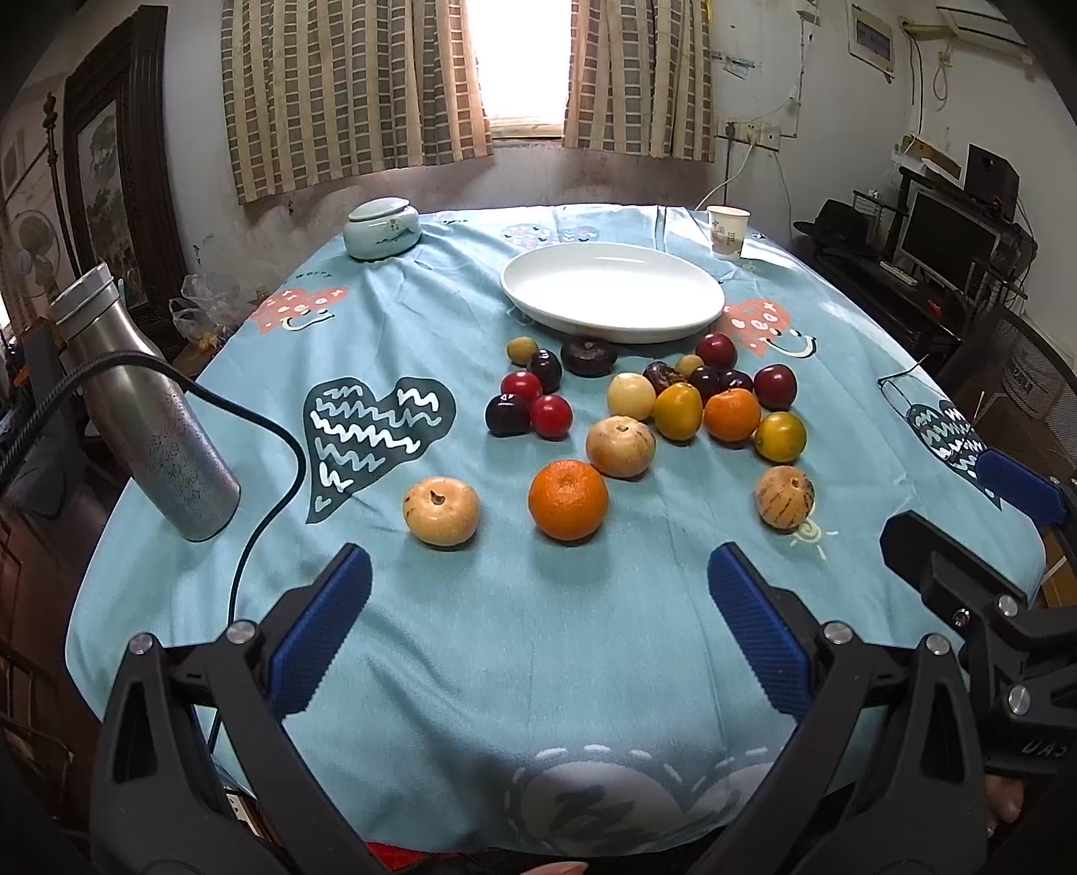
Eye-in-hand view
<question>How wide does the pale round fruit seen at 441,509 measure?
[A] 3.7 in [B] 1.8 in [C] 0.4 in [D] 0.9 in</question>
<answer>[B] 1.8 in</answer>
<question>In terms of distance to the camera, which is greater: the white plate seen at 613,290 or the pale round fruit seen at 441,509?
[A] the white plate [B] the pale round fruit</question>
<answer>[A] the white plate</answer>
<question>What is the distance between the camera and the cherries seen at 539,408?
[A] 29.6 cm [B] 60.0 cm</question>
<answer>[A] 29.6 cm</answer>
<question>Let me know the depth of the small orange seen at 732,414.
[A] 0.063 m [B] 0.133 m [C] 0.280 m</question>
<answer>[C] 0.280 m</answer>
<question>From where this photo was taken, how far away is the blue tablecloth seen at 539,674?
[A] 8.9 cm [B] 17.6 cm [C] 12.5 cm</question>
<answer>[B] 17.6 cm</answer>
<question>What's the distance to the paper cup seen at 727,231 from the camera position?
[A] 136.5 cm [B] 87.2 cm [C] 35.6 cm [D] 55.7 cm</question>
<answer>[D] 55.7 cm</answer>
